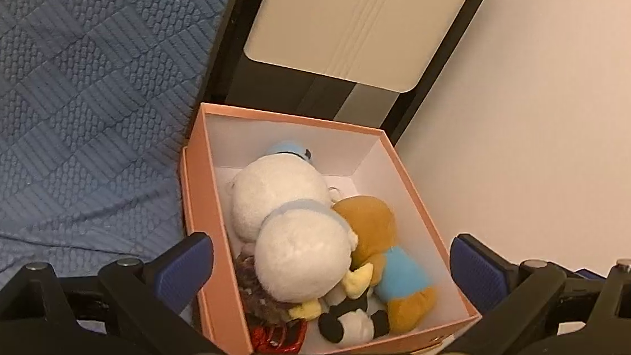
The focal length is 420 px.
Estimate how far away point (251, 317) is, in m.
0.436
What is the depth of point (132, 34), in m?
0.449
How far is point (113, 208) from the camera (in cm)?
49.1
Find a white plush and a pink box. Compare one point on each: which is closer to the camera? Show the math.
White plush: at (275, 180), depth ≈ 51.7 cm
Pink box: at (356, 160), depth ≈ 71.5 cm
Comparison: 51.7 < 71.5
Answer: white plush
